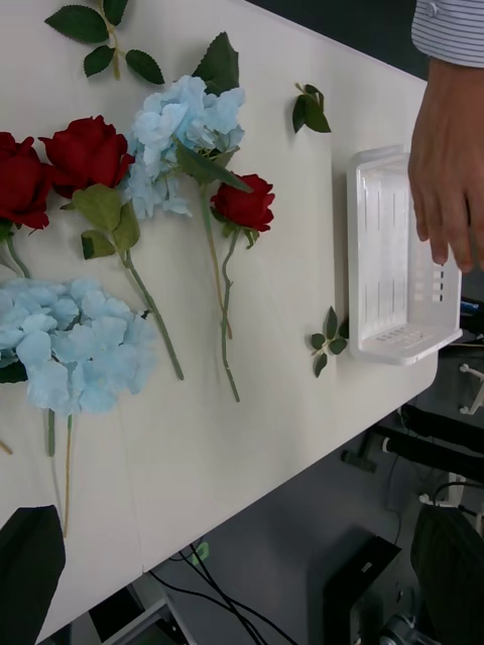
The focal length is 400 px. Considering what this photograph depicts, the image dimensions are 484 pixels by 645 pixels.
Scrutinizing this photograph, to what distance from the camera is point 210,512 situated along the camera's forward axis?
57.9cm

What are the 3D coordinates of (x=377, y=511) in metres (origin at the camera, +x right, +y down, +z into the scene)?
(0.892, 1.225, 2.542)

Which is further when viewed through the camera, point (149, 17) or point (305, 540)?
point (305, 540)

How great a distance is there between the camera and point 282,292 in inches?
24.69

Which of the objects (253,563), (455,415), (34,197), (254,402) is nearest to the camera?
(34,197)

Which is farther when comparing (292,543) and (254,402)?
(292,543)

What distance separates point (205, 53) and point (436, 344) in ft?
2.042

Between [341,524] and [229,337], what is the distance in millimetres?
2142

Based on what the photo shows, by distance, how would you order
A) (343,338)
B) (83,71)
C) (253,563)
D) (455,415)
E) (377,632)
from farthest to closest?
(455,415) → (377,632) → (253,563) → (343,338) → (83,71)

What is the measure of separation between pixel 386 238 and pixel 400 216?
0.229 ft

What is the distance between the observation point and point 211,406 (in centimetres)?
55.7

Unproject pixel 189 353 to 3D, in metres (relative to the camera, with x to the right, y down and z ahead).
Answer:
(-0.067, 0.040, 0.522)

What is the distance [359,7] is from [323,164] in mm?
1723

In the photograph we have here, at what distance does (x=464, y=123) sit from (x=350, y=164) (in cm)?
31.3

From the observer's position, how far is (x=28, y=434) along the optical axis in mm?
401

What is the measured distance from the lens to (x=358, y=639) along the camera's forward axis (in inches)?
86.04

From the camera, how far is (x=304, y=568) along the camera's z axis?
6.825ft

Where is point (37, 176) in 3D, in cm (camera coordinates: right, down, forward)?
(-17.3, -12.6, 33.6)

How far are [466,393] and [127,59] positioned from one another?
12.247 feet

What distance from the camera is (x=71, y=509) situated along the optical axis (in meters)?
0.440

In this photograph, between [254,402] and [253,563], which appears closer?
[254,402]

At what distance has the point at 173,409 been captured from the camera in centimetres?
51.6

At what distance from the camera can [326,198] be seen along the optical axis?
67.3 centimetres
